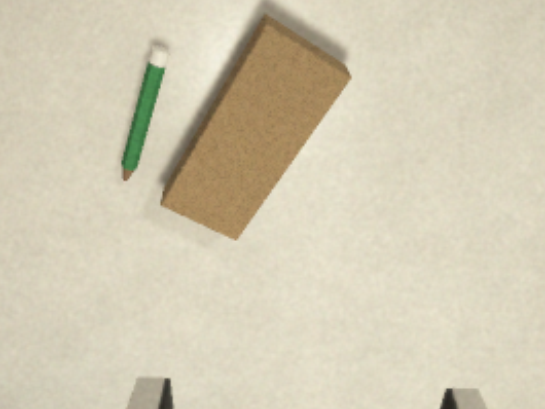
Compute the depth of the pencil near (x=144, y=109) in camera coordinates. Answer in millimetres. Just the number. -> 342
Compute the depth of the box near (x=253, y=128) in camera coordinates. Answer in millimetres. Just the number. -> 337
Compute the depth of point (x=334, y=288) in camera coordinates. Answer in millimetres. Just the number. -> 438
Compute the depth of point (x=142, y=35) in camera coordinates. Answer in millimetres. Just the number. -> 329
Compute the depth of point (x=202, y=389) in camera coordinates. Answer in millimetres. Just the number. -> 493
Compute the depth of point (x=420, y=346) in camera coordinates. Answer in millimetres. Just the number. -> 478
